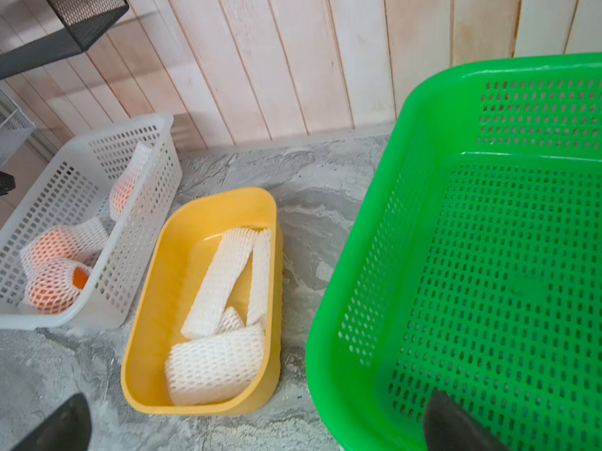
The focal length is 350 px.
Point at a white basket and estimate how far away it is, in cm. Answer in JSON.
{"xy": [65, 198], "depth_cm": 62.5}
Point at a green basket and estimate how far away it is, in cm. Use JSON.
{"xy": [554, 279], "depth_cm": 30.6}
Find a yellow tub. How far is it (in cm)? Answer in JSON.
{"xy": [196, 226], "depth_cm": 48.6}
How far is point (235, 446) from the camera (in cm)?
33.5
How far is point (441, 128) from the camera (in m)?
0.394
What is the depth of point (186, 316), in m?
0.441
